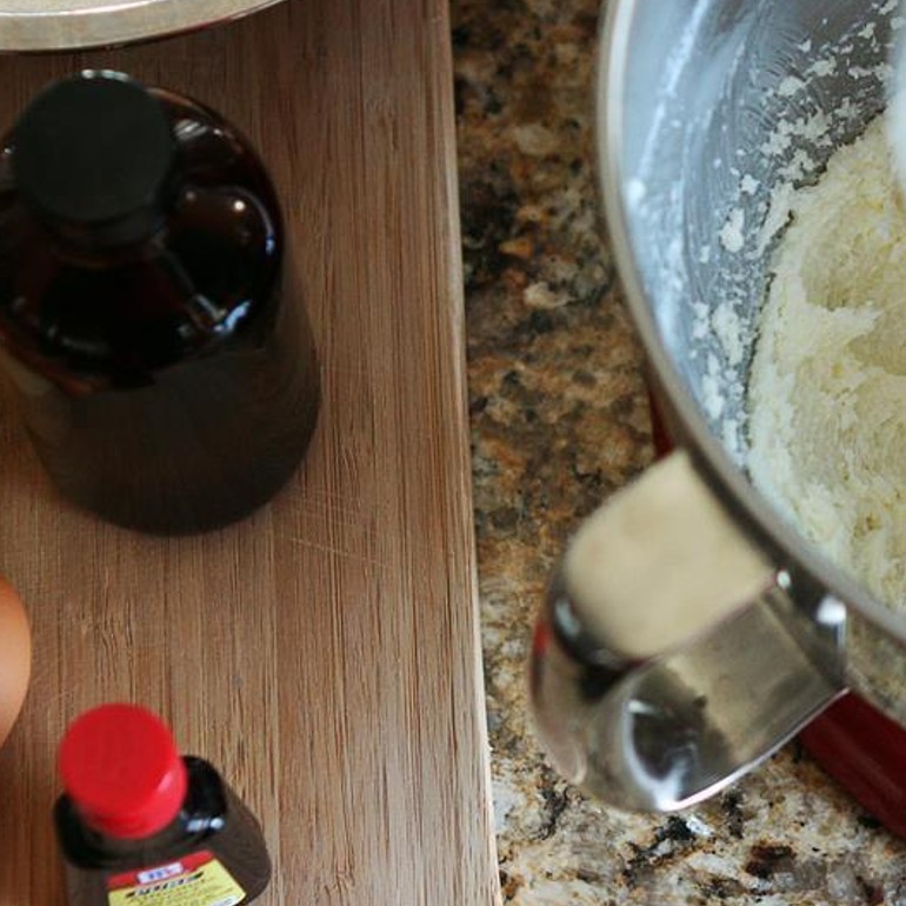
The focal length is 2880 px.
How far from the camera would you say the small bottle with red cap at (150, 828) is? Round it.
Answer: Looks like 63 cm.
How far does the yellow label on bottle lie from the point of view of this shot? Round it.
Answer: Around 66 cm.
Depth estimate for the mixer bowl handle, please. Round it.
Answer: Around 57 cm.
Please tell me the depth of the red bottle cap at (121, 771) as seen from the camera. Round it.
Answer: 62 cm, roughly.
